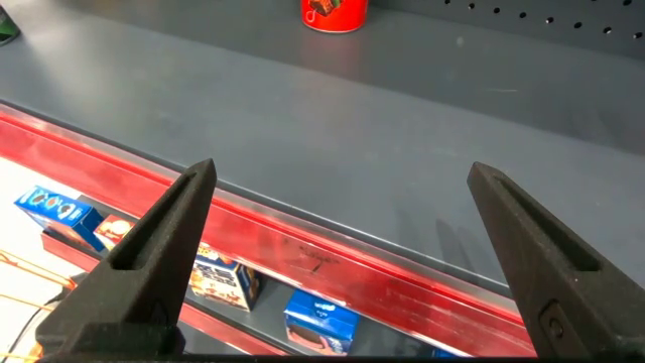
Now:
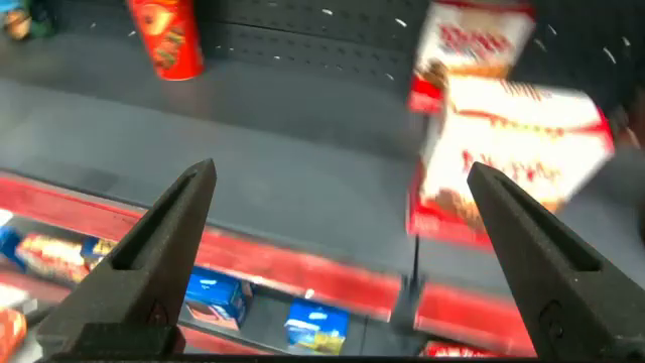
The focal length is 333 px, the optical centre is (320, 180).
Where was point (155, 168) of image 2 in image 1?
[330, 160]
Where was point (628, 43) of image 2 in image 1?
out of view
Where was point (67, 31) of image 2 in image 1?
out of view
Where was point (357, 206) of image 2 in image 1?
out of view
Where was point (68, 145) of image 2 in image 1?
[186, 110]
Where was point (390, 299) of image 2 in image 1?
out of view
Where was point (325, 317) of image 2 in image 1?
out of view
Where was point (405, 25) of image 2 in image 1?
out of view
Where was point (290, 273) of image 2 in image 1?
out of view
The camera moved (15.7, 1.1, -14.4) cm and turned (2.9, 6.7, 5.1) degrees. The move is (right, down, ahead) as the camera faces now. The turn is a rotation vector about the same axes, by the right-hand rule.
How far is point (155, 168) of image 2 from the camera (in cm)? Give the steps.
Same point in image 1: (330, 160)
Lens distortion: small
Without the rotation = (330, 160) rotated by (-2.9, -6.7, -5.1) degrees = (290, 178)
Shift in x = 290 - 155 = 135 px
Pixels from centre = 290 - 320 = -30 px
Depth = (focal length * move right - pixels from centre * move ahead) / shift = (333 * 15.7 - (-30) * (-14.4)) / 135 = (5228.1 - 432) / 135 = 4796.1 / 135 = 35.5 cm
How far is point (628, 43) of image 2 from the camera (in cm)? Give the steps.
Same point in image 1: out of view, so can't triangulate
Estimated depth: about 39.8 cm
